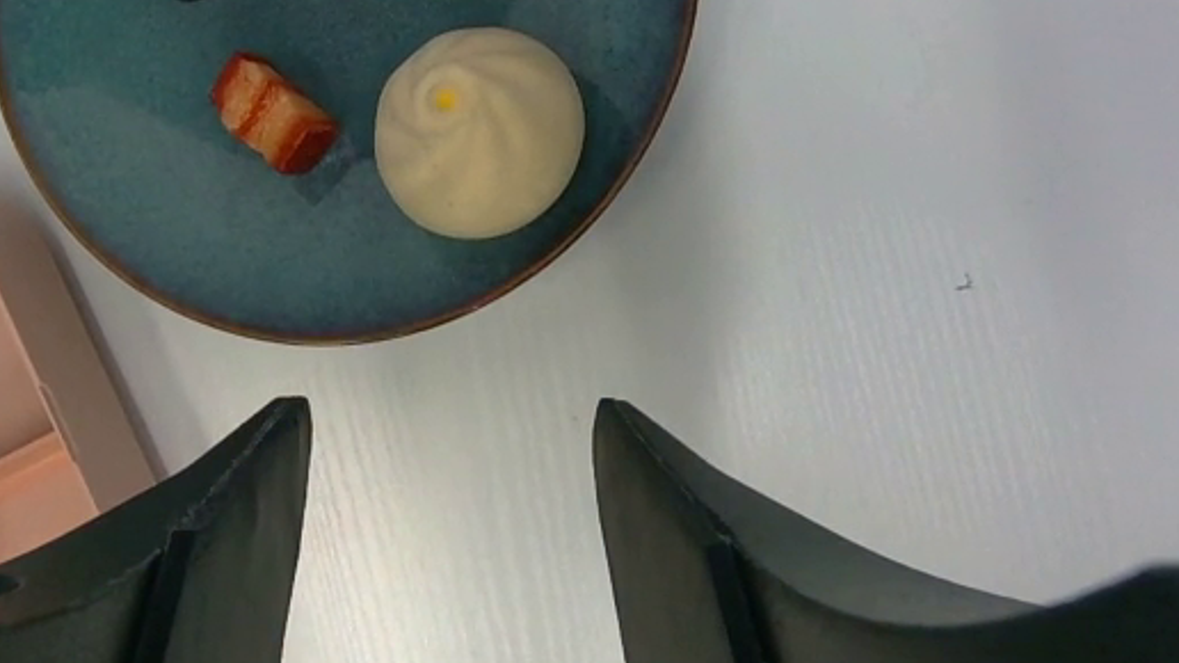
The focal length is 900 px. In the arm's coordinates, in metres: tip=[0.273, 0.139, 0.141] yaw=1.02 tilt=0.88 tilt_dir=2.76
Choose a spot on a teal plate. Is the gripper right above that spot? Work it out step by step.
Teal plate: pixel (108, 65)
Where the gripper would land: (541, 364)
Error right in the image ≈ -0.134 m
Error up in the image ≈ 0.096 m
Image right, in the arm's axes = (cos(yaw), sin(yaw)) = (cos(1.02), sin(1.02)) = (0.523, 0.852)
Image up, in the arm's axes = (-sin(yaw), cos(yaw)) = (-0.852, 0.523)
Move = error right * image right + error up * image up = -0.134 * (0.523, 0.852) + 0.096 * (-0.852, 0.523) = (-0.152, -0.064) m
Goal = tip + move = (0.273, 0.139) + (-0.152, -0.064) = (0.121, 0.075) m
Length of the move = sqrt((-0.152)^2 + (-0.064)^2) = 0.165 m
Lined up (within 0.02 m)? 0.165 >= 0.02, so no
